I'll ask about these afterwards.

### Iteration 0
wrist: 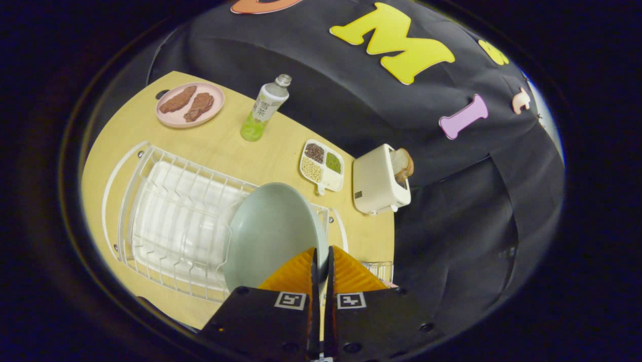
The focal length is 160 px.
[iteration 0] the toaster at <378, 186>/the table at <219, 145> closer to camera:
table

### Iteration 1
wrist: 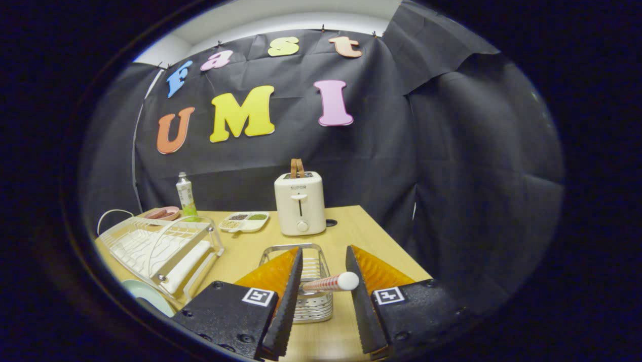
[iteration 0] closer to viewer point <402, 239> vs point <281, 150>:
point <281, 150>

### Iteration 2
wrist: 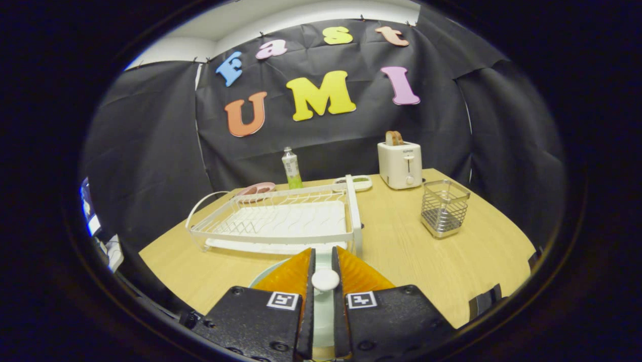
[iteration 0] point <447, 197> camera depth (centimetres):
74.7
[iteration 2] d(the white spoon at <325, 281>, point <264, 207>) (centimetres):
50.3

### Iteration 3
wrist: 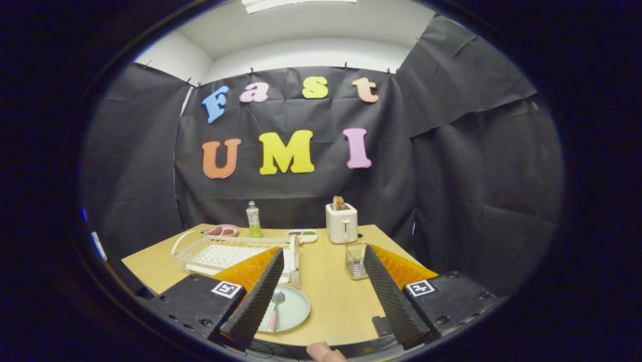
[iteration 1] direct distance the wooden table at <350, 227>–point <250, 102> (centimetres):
78.3
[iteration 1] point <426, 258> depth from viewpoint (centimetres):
58.4
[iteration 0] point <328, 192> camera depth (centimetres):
51.4
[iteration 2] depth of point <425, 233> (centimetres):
28.7
